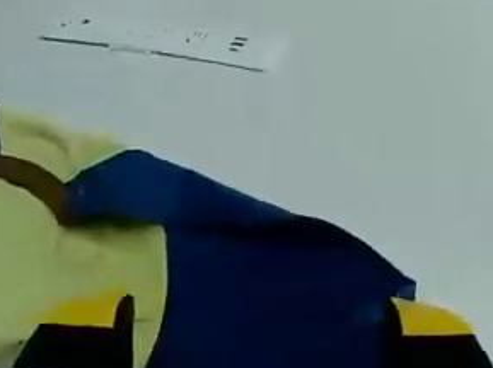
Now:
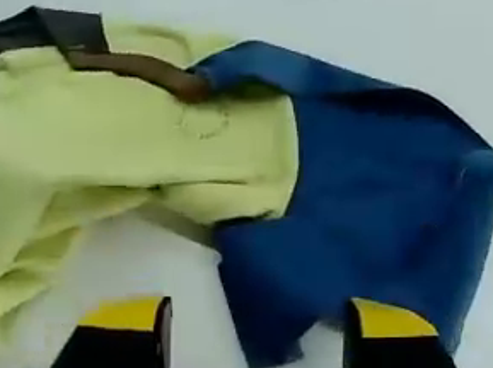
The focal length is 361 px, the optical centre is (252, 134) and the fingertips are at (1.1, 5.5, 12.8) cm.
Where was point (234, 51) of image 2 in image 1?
[111, 165]
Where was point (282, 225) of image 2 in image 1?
out of view
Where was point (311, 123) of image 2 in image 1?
[184, 259]
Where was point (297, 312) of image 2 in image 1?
out of view
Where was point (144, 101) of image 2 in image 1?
[26, 219]
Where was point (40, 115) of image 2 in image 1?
out of view
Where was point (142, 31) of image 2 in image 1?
[30, 131]
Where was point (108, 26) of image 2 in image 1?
[1, 121]
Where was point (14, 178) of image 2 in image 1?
out of view
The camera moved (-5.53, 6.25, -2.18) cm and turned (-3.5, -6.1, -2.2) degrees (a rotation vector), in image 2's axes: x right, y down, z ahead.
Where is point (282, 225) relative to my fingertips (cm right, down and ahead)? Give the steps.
Same point in image 1: out of view, so can't triangulate
Estimated depth: about 16.4 cm
Right of the camera: about 1.4 cm
Down from the camera: about 4.3 cm
From the fingertips = (right, down, depth) - fingertips = (1.4, 4.3, 16.4) - (1.1, 5.5, 12.8) = (0.3, -1.2, 3.6) cm
Would closing now pinch that exact spot? no
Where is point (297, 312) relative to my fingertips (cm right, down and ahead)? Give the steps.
Same point in image 1: out of view, so can't triangulate
Estimated depth: about 13.3 cm
Right of the camera: about 1.8 cm
Down from the camera: about 7.2 cm
From the fingertips = (right, down, depth) - fingertips = (1.8, 7.2, 13.3) - (1.1, 5.5, 12.8) = (0.7, 1.7, 0.5) cm
Would closing now pinch that exact spot? maybe
